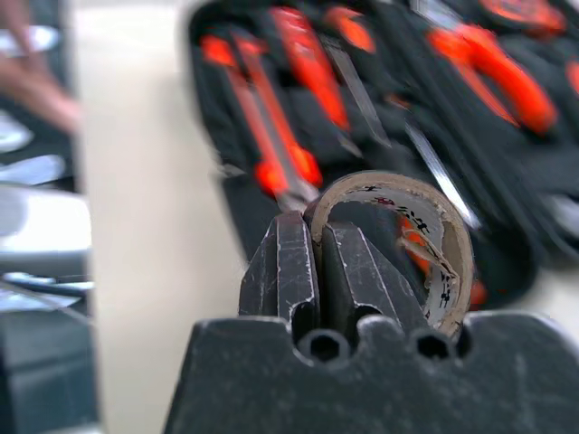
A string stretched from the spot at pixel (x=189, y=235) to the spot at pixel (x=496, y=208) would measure seven inches.
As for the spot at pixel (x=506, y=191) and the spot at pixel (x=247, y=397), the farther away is the spot at pixel (x=506, y=191).
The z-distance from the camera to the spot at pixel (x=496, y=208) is seven inches.
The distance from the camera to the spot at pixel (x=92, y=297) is seven inches.
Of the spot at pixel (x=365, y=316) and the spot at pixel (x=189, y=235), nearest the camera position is the spot at pixel (x=365, y=316).
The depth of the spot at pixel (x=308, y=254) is three inches.
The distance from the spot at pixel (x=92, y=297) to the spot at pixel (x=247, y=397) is seven inches.
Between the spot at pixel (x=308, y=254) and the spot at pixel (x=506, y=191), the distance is seven inches.
